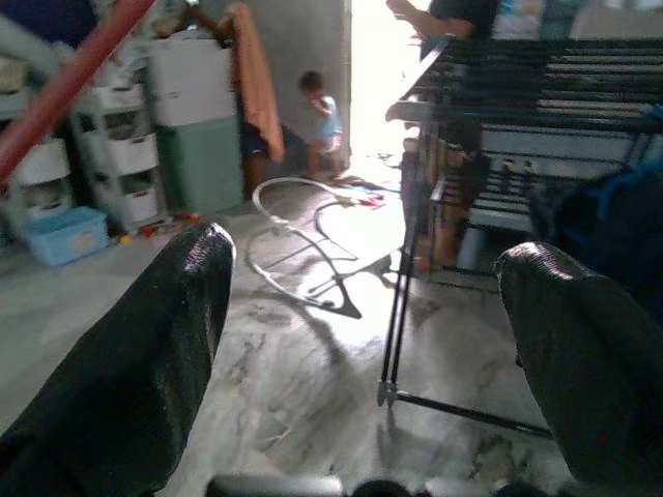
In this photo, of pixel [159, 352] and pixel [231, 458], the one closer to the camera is pixel [159, 352].
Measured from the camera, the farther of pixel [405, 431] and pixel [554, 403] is pixel [405, 431].
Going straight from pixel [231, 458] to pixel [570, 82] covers 1.077 m.
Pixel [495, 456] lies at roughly 0.972 m from the camera.
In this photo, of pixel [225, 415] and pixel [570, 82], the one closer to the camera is pixel [570, 82].
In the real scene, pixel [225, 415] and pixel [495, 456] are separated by 0.660 m, point to point.
